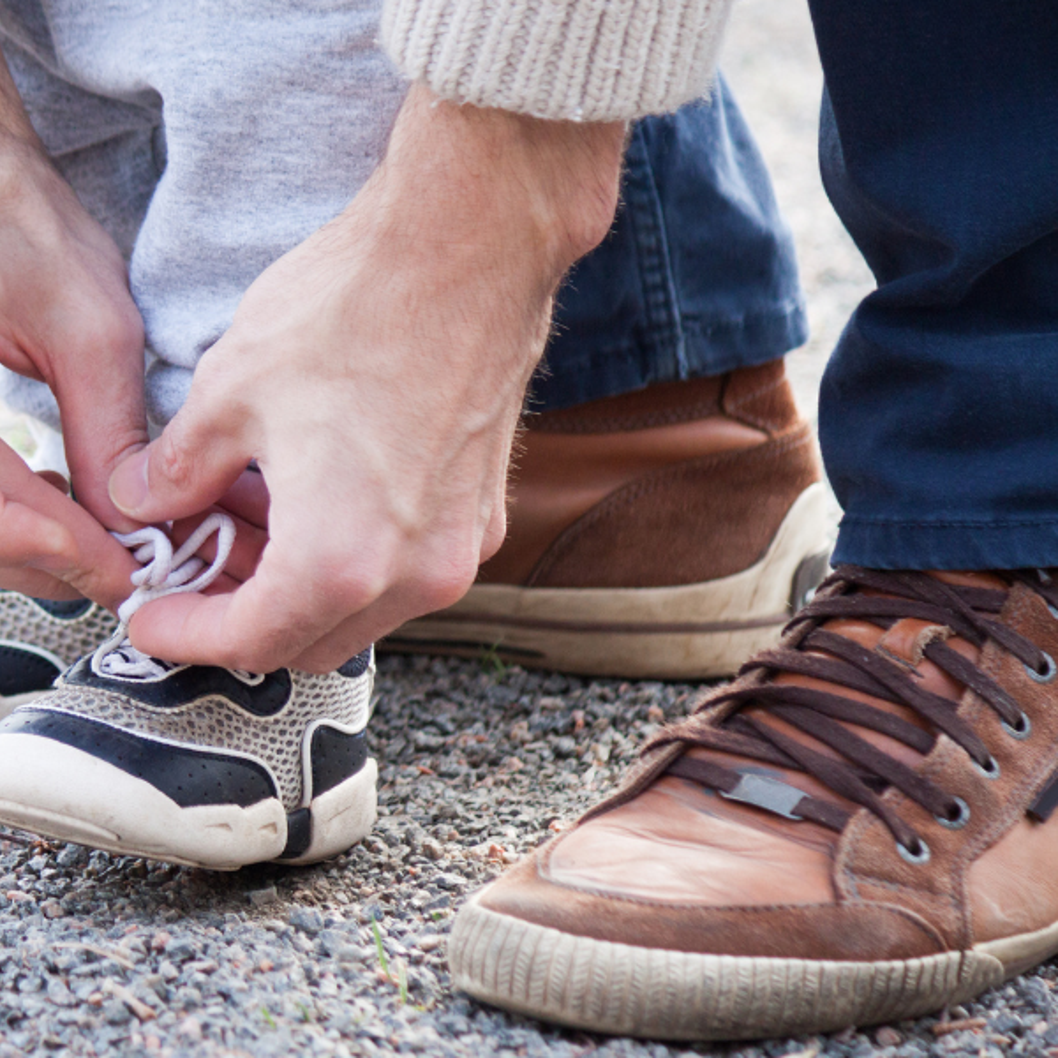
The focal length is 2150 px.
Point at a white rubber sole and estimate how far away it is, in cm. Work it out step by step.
Position in the image: (713, 984)
Endpoints: (454, 974), (1046, 958)
Span in the image = √((1046 - 454)² + (974 - 958)²) = 592 px
True span ≈ 15.9 cm
Distance from the camera = focal length · true span / span in the image = 2150 · 15.9 / 592 = 57.7 cm
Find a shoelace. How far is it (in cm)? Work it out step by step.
Position in the image: (157, 586)
Endpoints: (106, 676), (217, 512)
Span in the image = √((217 - 106)² + (676 - 512)²) = 198 px
True span ≈ 5.9 cm
Distance from the camera = focal length · true span / span in the image = 2150 · 5.9 / 198 = 64.1 cm
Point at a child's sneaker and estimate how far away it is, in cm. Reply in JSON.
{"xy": [187, 748], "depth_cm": 63.5}
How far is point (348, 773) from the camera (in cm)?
67.4
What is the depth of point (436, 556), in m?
0.594
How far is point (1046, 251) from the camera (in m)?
0.631
